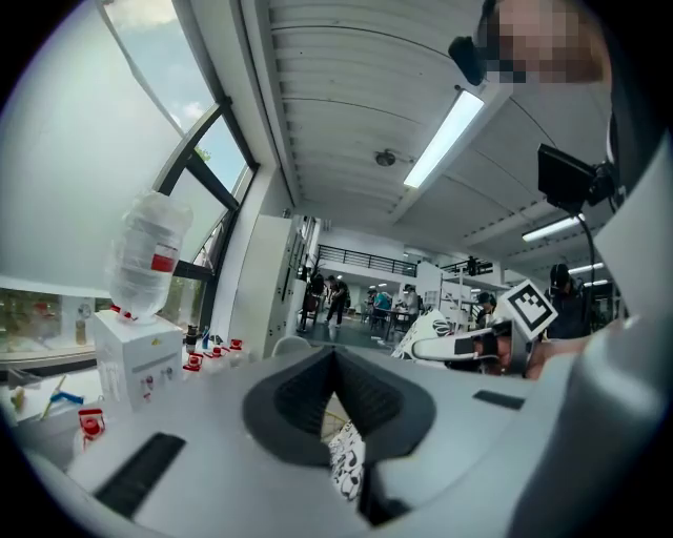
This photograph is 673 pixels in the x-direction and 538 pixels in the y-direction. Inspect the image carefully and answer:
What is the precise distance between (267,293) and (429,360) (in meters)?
1.553

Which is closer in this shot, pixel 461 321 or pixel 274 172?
pixel 274 172

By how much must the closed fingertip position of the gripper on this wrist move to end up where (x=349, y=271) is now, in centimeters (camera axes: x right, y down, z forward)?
(36.1, -1.6, 428.3)

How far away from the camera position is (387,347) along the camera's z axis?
9.842 feet

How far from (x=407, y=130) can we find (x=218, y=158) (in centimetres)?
195.7

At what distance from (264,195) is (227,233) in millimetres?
612

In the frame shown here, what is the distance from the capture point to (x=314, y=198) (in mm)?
2894

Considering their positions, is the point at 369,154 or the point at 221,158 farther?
the point at 369,154

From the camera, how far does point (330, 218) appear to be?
2.995m

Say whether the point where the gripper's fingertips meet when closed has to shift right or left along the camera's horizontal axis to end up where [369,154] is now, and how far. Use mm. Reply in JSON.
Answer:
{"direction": "right", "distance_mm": 411}

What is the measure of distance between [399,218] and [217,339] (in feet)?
10.592

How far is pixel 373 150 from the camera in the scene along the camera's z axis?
5.394 ft

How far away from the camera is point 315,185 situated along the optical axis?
2508 mm

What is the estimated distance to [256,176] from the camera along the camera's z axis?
1720 mm

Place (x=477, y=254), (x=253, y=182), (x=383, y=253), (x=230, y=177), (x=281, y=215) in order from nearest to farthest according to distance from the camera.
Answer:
(x=230, y=177) < (x=253, y=182) < (x=281, y=215) < (x=477, y=254) < (x=383, y=253)

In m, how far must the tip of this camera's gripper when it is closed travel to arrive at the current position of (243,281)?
1.694

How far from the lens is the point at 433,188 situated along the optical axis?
6.581ft

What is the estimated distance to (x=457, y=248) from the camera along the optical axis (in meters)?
3.107

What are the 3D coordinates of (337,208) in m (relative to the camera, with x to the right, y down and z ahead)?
(0.012, -1.226, 3.017)

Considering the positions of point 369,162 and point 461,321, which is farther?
point 461,321

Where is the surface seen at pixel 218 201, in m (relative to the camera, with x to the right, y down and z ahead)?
(-1.237, -0.726, 1.358)

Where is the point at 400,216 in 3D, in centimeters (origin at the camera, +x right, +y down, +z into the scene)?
(116.6, -97.9, 270.7)

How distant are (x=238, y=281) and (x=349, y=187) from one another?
214.1 centimetres

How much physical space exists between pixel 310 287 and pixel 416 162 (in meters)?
2.789

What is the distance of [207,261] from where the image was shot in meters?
1.430

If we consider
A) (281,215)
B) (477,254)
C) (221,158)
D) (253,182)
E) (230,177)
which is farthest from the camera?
(477,254)

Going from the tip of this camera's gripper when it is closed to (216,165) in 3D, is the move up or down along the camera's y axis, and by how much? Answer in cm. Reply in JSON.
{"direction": "up", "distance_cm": 108.7}
